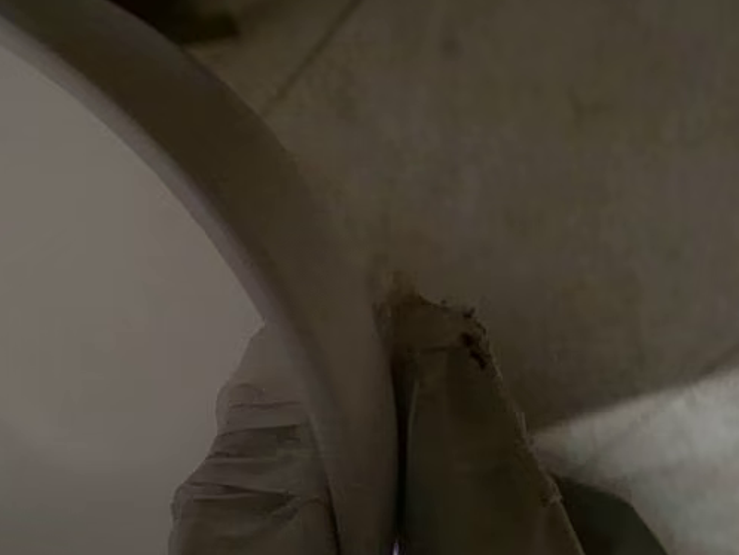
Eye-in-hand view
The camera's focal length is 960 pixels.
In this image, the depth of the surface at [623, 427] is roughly 26.0 inches.
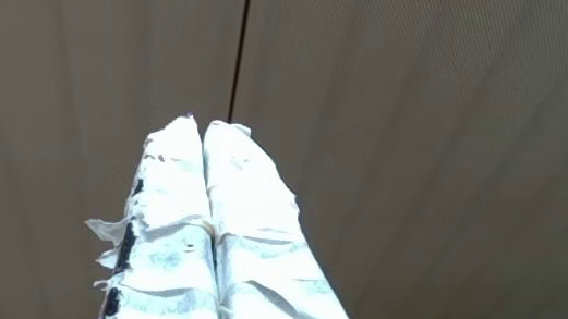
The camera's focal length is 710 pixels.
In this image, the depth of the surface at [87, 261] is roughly 22.6 inches.
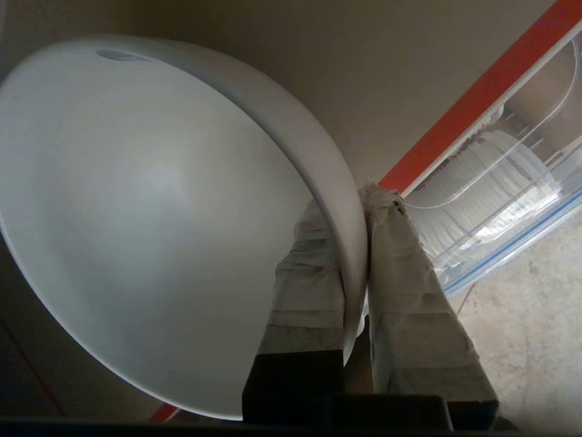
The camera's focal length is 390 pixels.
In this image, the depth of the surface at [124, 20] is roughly 7.5 inches.
